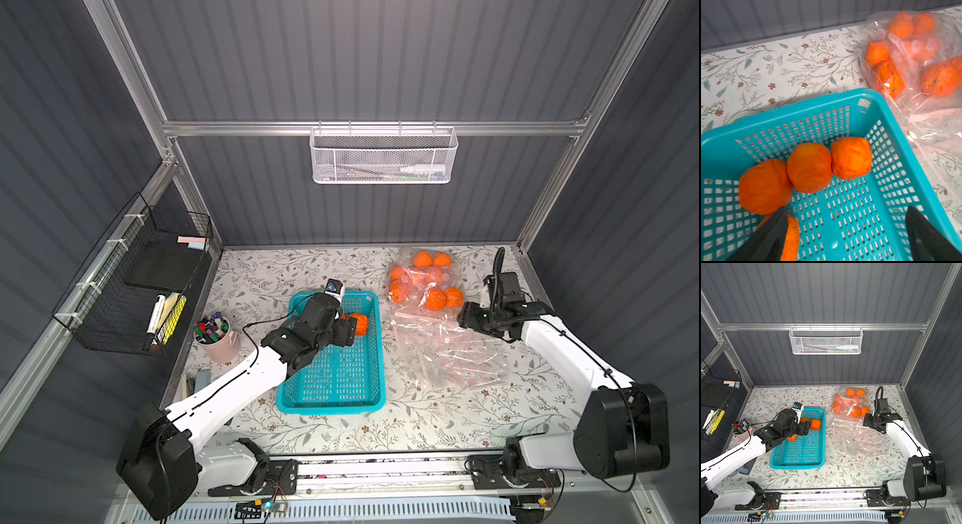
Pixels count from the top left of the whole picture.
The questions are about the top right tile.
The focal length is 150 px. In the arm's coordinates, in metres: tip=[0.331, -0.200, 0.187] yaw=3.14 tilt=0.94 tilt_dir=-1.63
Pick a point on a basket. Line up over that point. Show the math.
Basket: at (704, 144)
Going straight down, the gripper lands at: (838, 210)
Offset right in the picture ≈ -0.161 m
Offset up in the picture ≈ 0.066 m
Picture right, in the arm's axes = (cos(yaw), sin(yaw)) = (cos(3.14), sin(3.14)) = (-1.000, 0.002)
Picture up, in the arm's axes = (-sin(yaw), cos(yaw)) = (-0.002, -1.000)
Move = offset right × picture right + offset up × picture up = -0.161 × (-1.000, 0.002) + 0.066 × (-0.002, -1.000) = (0.161, -0.066) m
Target = tip + move = (0.331, -0.200) + (0.161, -0.066) = (0.492, -0.266) m
Length of the move = √(0.161² + (-0.066)²) = 0.174 m
Already lined up (within 0.02 m)? 0.174 ≥ 0.02, so no
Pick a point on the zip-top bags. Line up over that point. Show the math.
Zip-top bags: at (919, 56)
Going straight down, the gripper lands at: (838, 210)
Offset right in the picture ≈ 0.180 m
Offset up in the picture ≈ 0.294 m
Picture right, in the arm's axes = (cos(yaw), sin(yaw)) = (cos(3.14), sin(3.14)) = (-1.000, 0.002)
Picture up, in the arm's axes = (-sin(yaw), cos(yaw)) = (-0.002, -1.000)
Move = offset right × picture right + offset up × picture up = 0.180 × (-1.000, 0.002) + 0.294 × (-0.002, -1.000) = (-0.181, -0.294) m
Target = tip + move = (0.331, -0.200) + (-0.181, -0.294) = (0.150, -0.494) m
Length of the move = √((-0.181)² + (-0.294)²) = 0.345 m
Already lined up (within 0.02 m)? 0.345 ≥ 0.02, so no
